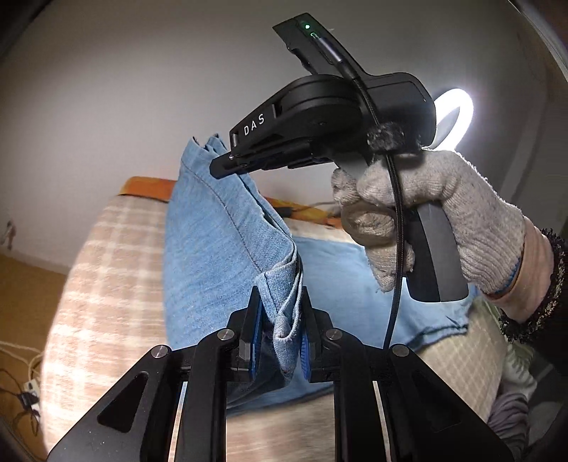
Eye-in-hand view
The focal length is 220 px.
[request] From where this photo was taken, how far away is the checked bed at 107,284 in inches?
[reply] 6.7
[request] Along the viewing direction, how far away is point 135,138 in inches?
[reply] 11.4
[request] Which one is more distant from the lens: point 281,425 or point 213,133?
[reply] point 213,133
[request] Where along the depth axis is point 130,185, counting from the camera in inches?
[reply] 12.2
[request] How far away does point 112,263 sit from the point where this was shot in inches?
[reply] 7.5
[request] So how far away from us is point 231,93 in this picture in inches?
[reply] 11.7
